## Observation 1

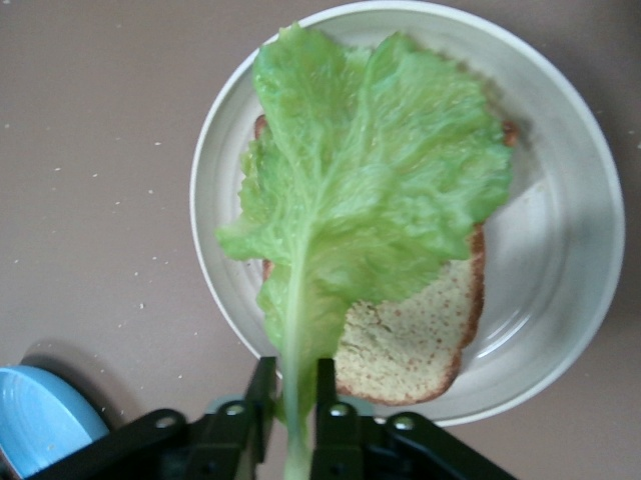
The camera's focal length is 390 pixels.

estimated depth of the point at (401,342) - 19 cm
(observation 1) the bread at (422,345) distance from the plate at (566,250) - 7 cm
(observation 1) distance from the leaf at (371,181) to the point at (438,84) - 4 cm
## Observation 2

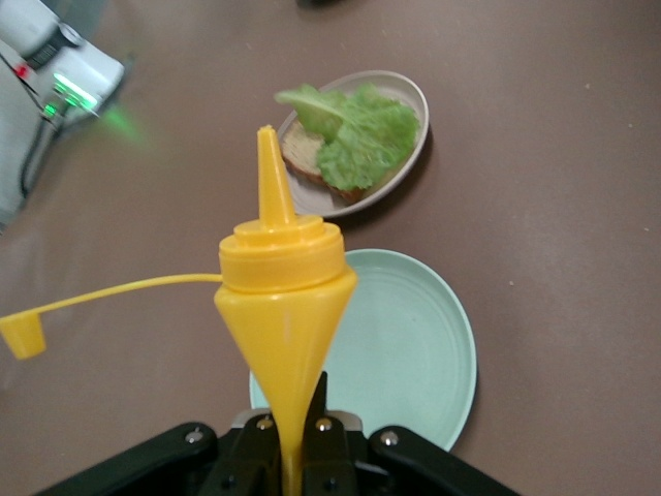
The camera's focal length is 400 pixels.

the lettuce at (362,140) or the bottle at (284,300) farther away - the lettuce
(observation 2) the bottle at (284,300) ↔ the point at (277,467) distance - 5 cm
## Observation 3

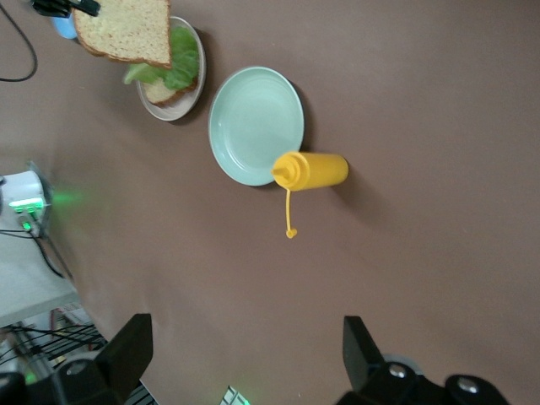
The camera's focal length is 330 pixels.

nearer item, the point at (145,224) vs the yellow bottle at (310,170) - the yellow bottle at (310,170)
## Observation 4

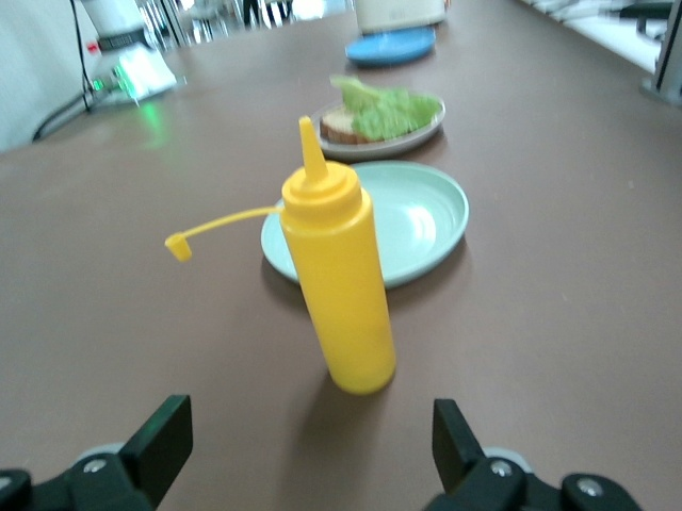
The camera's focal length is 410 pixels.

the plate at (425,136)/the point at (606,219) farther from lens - the plate at (425,136)
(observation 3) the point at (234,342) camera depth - 67 cm
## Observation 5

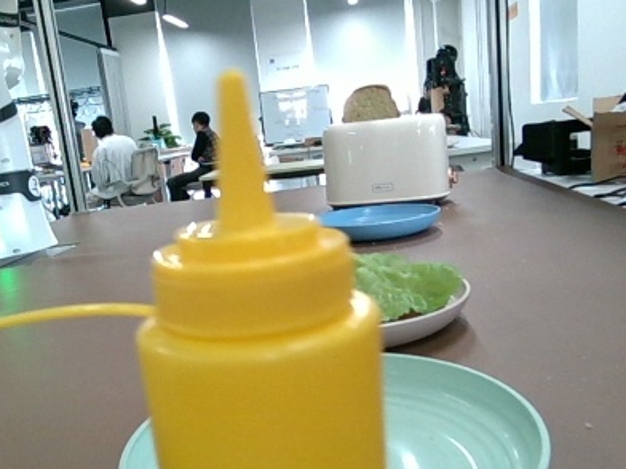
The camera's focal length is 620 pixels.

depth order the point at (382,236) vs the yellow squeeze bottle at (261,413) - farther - the point at (382,236)
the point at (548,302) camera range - 54 cm
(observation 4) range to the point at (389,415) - 26 cm
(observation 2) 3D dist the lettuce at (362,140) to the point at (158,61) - 68 cm
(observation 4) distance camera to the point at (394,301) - 33 cm
